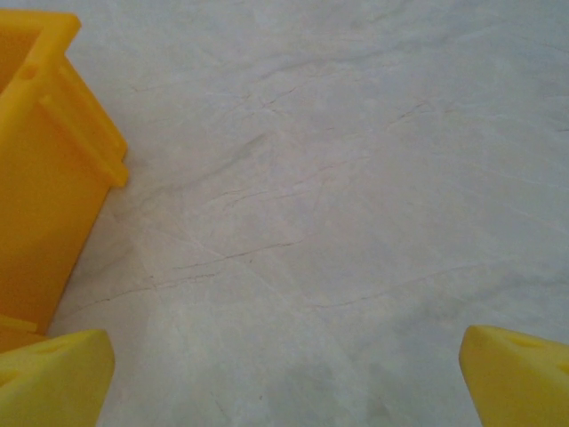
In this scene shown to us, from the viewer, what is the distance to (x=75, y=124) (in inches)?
5.68

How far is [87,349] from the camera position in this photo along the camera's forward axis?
0.082 metres

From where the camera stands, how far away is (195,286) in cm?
16.7

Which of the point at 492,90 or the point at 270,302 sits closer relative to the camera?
the point at 270,302

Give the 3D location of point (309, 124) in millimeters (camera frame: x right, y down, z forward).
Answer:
(18, -54, 209)

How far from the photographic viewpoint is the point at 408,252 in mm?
170

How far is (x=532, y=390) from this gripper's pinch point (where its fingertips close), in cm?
5.4

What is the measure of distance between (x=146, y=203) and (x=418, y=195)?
146mm

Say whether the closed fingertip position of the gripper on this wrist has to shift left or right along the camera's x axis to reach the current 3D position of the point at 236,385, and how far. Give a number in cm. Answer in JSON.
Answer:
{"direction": "left", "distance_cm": 2.0}

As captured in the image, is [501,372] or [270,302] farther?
[270,302]

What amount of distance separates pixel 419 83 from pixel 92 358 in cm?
22.4

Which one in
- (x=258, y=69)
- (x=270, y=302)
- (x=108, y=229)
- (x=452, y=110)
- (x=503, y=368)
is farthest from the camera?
(x=258, y=69)

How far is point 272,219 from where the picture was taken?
18.1cm

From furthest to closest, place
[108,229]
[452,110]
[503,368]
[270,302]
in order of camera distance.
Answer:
[452,110], [108,229], [270,302], [503,368]

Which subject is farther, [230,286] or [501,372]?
[230,286]

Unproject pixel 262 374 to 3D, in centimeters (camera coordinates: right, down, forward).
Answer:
(-0.8, 6.8, 14.9)

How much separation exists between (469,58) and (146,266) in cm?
23.7

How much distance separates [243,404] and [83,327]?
82mm

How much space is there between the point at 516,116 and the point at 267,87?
15.2 centimetres

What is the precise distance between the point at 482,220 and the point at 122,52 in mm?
254

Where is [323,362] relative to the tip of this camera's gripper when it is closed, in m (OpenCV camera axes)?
(0.017, 0.028, 0.057)

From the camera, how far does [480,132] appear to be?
201 millimetres

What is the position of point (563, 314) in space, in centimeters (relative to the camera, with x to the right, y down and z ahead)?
(12.6, 4.4, 15.4)

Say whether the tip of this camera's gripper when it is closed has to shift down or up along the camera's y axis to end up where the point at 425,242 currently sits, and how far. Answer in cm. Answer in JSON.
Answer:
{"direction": "up", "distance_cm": 2.1}

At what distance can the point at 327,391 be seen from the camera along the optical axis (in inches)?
5.68

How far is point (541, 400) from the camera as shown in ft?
0.216

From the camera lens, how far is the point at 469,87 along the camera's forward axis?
0.711ft
